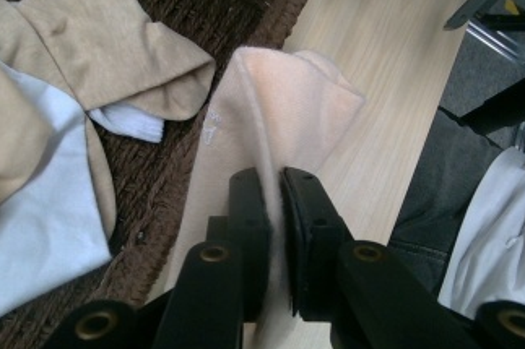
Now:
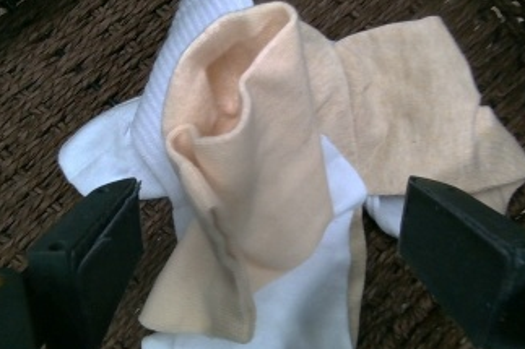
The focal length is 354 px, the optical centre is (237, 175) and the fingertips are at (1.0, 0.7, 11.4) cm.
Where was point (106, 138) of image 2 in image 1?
out of view
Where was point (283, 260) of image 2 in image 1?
[12, 168]
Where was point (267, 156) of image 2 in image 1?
out of view
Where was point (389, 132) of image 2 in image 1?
[91, 59]
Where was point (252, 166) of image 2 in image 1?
out of view
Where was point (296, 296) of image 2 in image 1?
[48, 194]
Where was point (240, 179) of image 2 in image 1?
out of view
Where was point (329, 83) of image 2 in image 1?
[12, 33]
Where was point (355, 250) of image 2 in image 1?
[93, 152]
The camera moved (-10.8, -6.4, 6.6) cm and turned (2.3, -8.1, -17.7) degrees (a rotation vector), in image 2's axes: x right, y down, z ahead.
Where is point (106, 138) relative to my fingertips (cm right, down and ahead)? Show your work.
Match in image 1: out of view, so can't triangulate
Estimated depth ≈ 15.3 cm
Right of the camera = (x - centre x) × depth / focal length = (106 - 237) × 15.3 / 354 = -5.7 cm
Down from the camera = (y - centre y) × depth / focal length = (138 - 175) × 15.3 / 354 = -1.6 cm
Offset = (right, down, depth) - fingertips = (-5.7, -1.6, 15.3) - (1.0, 0.7, 11.4) = (-6.7, -2.3, 3.9) cm
Is that point where the fingertips would close? no
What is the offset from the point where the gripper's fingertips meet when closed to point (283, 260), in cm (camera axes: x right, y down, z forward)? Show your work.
Match in image 1: (12, 168)
Lens distortion: small
Corrected for the turn = (12, 168) rotated by (-2.3, 8.1, 17.7) degrees = (86, 126)
Disparity in x = 86 - 283 = -197 px
Pixels from centre = 86 - 237 = -151 px
Depth = (focal length × move right - pixels from centre × move ahead) / disparity = (354 × (-10.8) - (-151) × 6.6) / (-197) = (-3823.2 - (-996.6)) / (-197) = -2826.6 / (-197) = 14.3 cm
Right of the camera = (x - centre x) × depth / focal length = (283 - 237) × 14.3 / 354 = 1.9 cm
Down from the camera = (y - centre y) × depth / focal length = (260 - 175) × 14.3 / 354 = 3.4 cm
Offset = (right, down, depth) - fingertips = (1.9, 3.4, 14.3) - (1.0, 0.7, 11.4) = (0.9, 2.7, 2.9) cm
Is that point where the fingertips would close? no
